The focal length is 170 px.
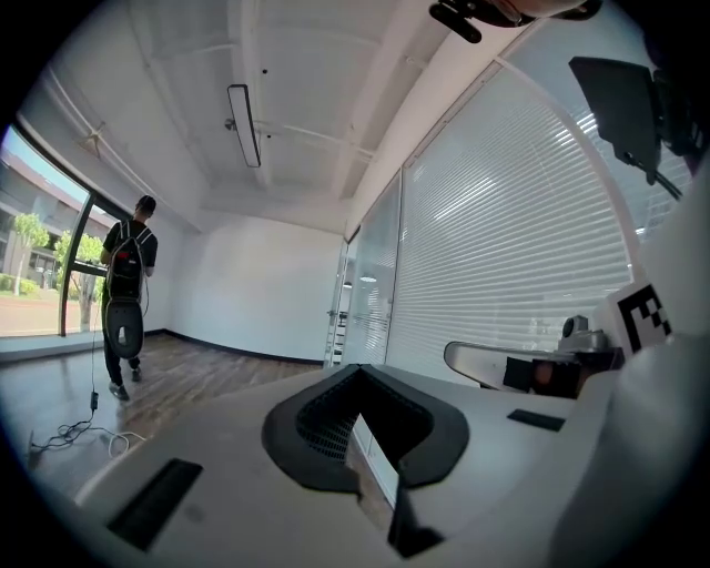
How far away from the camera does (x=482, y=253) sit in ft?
1.71

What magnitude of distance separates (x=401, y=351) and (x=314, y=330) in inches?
87.16

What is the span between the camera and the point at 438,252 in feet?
2.46

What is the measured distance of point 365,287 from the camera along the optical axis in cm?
163.5

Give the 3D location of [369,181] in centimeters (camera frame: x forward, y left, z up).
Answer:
(219.4, -19.4, 146.1)

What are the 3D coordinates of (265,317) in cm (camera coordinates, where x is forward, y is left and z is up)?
(259.2, 152.8, -59.4)

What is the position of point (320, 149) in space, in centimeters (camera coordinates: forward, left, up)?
(216.6, 56.4, 207.4)

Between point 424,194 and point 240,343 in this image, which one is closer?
point 424,194

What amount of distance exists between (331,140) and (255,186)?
1986 mm

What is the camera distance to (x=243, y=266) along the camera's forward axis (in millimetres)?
2558

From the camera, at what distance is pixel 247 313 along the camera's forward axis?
2.51m

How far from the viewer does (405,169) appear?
1212 millimetres

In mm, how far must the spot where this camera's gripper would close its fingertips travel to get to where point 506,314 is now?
531

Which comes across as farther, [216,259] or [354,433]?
[216,259]

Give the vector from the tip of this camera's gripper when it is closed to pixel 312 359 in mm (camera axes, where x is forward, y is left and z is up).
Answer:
(2628, 783, -1307)

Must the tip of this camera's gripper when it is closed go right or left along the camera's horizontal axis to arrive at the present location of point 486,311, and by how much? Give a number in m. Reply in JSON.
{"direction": "right", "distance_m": 0.423}

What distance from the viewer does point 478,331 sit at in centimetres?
48.1

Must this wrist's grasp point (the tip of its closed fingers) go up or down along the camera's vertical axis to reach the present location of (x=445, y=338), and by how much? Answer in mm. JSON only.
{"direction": "down", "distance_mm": 175}

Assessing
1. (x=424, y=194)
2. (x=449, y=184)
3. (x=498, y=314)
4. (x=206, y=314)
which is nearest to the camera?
(x=498, y=314)

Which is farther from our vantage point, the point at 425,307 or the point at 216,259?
the point at 216,259

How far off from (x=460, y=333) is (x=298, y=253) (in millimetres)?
2805

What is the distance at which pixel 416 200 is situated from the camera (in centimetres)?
100.2

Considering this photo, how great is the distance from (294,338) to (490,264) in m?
2.87

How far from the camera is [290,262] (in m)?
2.81

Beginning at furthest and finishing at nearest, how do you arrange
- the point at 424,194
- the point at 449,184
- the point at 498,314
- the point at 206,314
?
the point at 206,314
the point at 424,194
the point at 449,184
the point at 498,314

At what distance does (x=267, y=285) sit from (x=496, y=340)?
296.5 centimetres

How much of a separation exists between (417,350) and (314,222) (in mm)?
2999
